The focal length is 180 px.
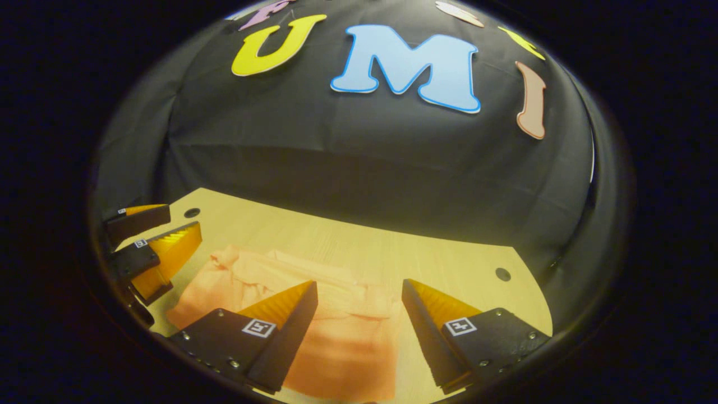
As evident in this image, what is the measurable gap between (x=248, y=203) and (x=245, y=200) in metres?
0.026

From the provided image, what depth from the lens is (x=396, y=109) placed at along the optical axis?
0.336 m

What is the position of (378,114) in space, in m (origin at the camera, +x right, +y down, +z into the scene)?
(0.042, -0.230, 0.345)

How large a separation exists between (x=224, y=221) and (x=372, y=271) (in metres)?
0.355

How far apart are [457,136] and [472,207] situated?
0.210 m

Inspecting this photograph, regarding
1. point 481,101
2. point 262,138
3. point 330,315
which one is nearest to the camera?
point 330,315

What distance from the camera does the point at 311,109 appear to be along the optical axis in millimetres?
355

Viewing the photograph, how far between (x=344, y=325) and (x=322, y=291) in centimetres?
6.9

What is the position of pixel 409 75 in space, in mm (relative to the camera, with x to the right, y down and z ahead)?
(113, -340, 293)

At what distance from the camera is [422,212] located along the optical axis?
0.426m

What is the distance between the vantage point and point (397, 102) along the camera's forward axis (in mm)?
328

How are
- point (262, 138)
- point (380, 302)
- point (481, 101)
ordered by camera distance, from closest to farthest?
1. point (380, 302)
2. point (481, 101)
3. point (262, 138)

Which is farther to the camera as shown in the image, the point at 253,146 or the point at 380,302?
the point at 253,146

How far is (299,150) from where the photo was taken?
0.397 metres

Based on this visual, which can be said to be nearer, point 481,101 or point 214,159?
point 481,101

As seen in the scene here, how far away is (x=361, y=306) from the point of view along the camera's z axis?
214 millimetres

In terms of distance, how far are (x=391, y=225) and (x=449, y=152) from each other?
24.7cm

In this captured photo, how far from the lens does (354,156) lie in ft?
1.277

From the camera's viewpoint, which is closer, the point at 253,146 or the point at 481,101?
the point at 481,101

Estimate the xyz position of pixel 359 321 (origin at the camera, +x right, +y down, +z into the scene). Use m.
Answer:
(0.000, 0.168, 0.189)

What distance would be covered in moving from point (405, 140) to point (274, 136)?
0.322 m

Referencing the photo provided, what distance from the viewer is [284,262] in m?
0.266

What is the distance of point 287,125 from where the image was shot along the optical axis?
1.231 feet
